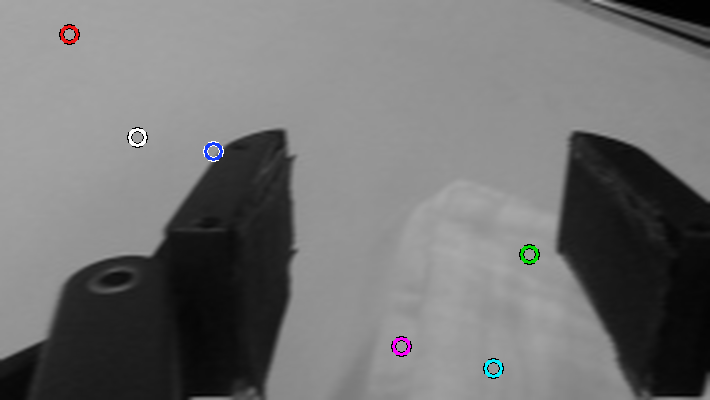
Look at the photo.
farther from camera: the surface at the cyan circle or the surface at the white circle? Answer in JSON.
{"estimate": "surface at the white circle"}

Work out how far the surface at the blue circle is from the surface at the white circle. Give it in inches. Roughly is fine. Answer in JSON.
{"estimate_in": 1}

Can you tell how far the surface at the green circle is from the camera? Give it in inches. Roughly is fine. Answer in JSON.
{"estimate_in": 7}

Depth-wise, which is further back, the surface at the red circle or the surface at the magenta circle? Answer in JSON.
{"estimate": "surface at the red circle"}

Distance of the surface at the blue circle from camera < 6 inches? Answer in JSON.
{"estimate": false}

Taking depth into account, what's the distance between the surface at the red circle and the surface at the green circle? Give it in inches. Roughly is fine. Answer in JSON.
{"estimate_in": 8}

